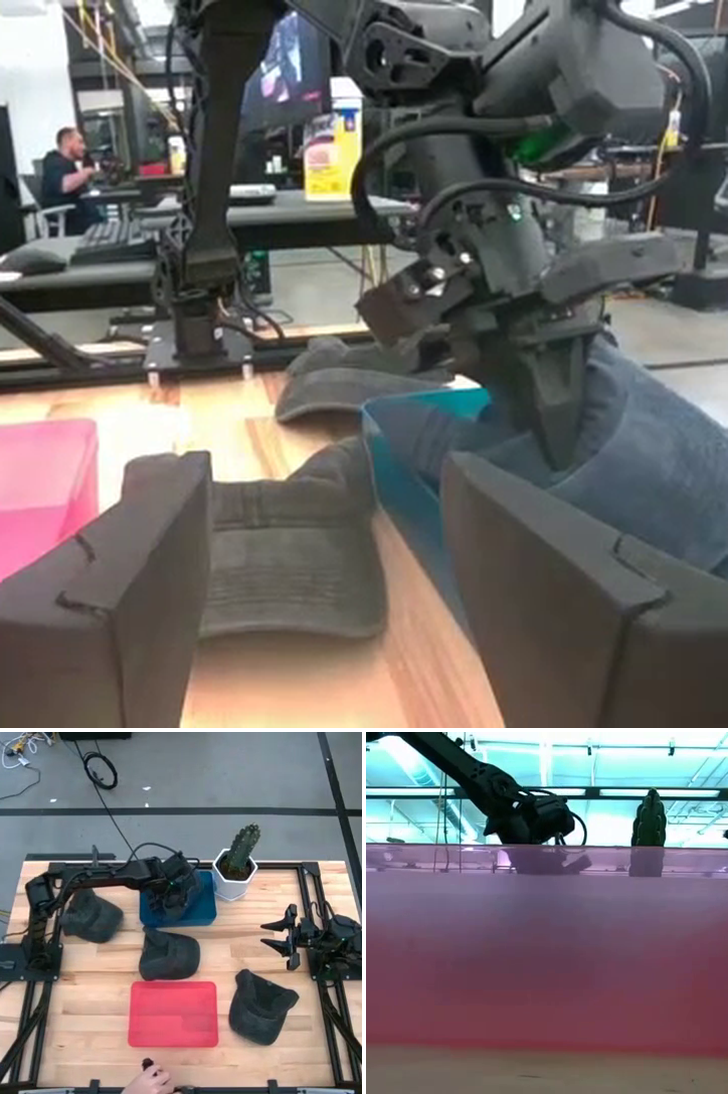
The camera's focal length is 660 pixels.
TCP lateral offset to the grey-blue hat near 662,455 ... 19.0 centimeters to the right.
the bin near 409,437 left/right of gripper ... Right.
